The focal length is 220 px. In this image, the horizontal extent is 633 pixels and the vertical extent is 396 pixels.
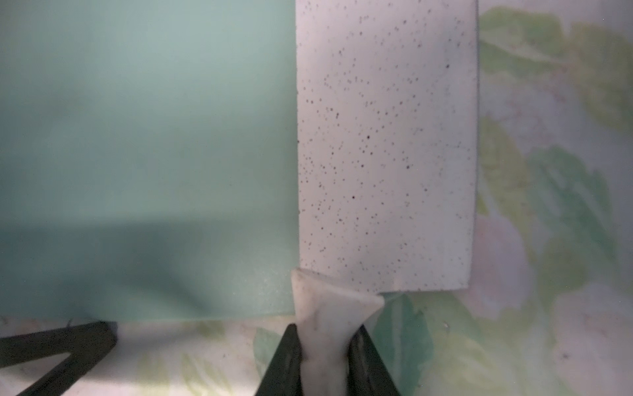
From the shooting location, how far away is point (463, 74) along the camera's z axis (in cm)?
8.3

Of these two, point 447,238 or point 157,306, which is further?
point 157,306

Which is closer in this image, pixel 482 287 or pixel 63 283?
pixel 482 287

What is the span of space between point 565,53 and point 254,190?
0.420ft

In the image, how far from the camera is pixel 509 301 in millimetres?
88

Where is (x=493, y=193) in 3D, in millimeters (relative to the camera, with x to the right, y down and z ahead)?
(70, -3, 87)

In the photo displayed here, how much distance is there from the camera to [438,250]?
0.277 ft

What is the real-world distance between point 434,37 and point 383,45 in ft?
0.06

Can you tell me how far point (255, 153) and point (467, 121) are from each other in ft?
0.28

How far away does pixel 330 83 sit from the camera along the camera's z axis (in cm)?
8.8

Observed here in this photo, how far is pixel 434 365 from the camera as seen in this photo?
0.09 metres

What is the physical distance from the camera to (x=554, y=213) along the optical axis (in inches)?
3.30

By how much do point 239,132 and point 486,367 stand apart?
0.14m

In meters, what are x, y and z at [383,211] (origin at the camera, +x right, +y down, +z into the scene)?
(0.027, 0.004, 0.087)

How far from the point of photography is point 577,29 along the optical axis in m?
0.08

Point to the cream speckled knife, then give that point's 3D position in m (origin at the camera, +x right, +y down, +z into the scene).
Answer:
(386, 137), at (0.028, -0.024, 0.088)

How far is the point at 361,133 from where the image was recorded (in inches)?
3.52
